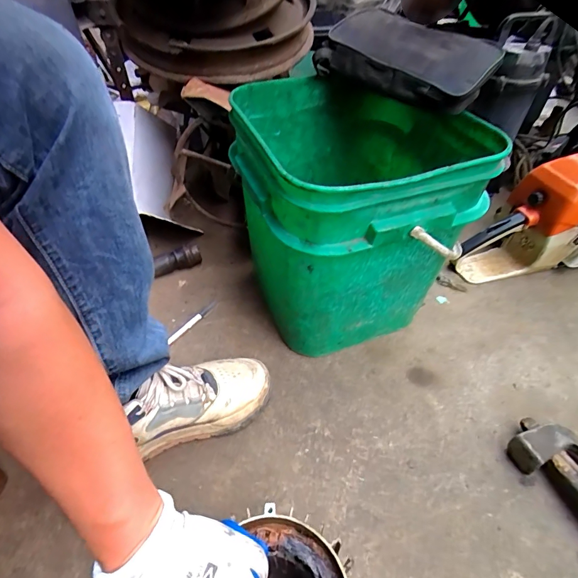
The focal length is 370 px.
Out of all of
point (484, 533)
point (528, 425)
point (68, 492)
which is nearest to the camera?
point (68, 492)

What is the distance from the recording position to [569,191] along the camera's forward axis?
1.849 feet

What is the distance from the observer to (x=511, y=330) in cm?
61.4

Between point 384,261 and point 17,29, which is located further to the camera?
point 384,261

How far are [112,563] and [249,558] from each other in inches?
4.04

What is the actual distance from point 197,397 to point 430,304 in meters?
0.427

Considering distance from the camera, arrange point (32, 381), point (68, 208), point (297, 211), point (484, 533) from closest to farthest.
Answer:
point (32, 381) → point (68, 208) → point (297, 211) → point (484, 533)

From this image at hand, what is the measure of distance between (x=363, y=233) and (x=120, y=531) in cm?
34.0

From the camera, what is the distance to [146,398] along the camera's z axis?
441 mm

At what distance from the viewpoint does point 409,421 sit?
532 millimetres

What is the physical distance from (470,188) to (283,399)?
1.253ft

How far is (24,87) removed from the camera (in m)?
0.249

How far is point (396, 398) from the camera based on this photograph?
55.7 centimetres

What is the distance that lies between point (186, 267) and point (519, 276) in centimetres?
63.5

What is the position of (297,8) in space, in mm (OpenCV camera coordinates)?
(14, -458, 609)

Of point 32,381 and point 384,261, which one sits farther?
point 384,261

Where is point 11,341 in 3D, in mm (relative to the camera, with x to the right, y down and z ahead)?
(-164, 31, 220)

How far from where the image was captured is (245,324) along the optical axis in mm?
675

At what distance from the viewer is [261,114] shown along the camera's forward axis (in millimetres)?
546

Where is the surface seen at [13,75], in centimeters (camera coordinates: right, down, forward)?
(-17.8, -13.8, 24.1)

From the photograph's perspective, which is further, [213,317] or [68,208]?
[213,317]

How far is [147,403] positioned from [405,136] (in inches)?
20.57

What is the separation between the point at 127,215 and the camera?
340 millimetres
